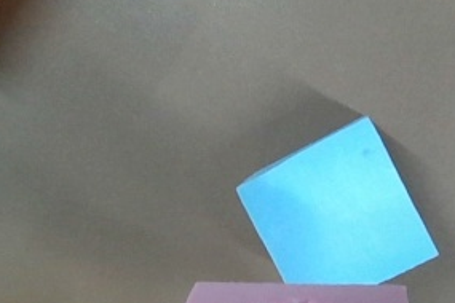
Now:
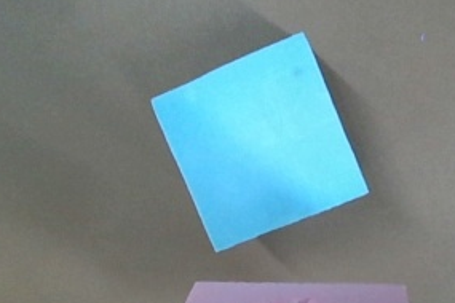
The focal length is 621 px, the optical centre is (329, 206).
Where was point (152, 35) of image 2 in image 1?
[222, 119]
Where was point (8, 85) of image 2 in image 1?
[97, 174]
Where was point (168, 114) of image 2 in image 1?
[252, 199]
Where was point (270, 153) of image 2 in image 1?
[346, 227]
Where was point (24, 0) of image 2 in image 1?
[106, 98]
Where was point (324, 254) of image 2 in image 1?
out of view
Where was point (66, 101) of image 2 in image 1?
[149, 184]
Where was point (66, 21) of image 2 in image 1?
[144, 113]
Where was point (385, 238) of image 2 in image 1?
[450, 285]
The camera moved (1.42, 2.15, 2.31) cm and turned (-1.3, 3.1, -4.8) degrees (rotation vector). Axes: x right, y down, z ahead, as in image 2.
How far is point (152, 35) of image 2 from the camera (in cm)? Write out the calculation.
In image 1: (222, 119)
Lens distortion: small
Without the rotation = (222, 119) rotated by (1.3, -3.1, 4.8) degrees = (195, 93)
Parallax in y = 93 − 35 = 58 px
Pixels from centre = 93 − 206 = -113 px
Depth = (focal length × move down − pixels from centre × move ahead) / parallax = (621 × 2.15 − (-113) × 2.31) / 58 = (1335.15 − (-261.03)) / 58 = 1596.18 / 58 = 27.5 cm
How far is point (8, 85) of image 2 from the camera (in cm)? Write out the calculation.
In image 1: (97, 174)
Lens distortion: small
Without the rotation = (97, 174) rotated by (1.3, -3.1, 4.8) degrees = (62, 138)
Parallax in x = 62 − 8 = 54 px
Pixels from centre = 62 − 329 = -267 px
Depth = (focal length × move right − pixels from centre × move ahead) / parallax = (621 × 1.42 − (-267) × 2.31) / 54 = (881.82 − (-616.77)) / 54 = 1498.59 / 54 = 27.8 cm
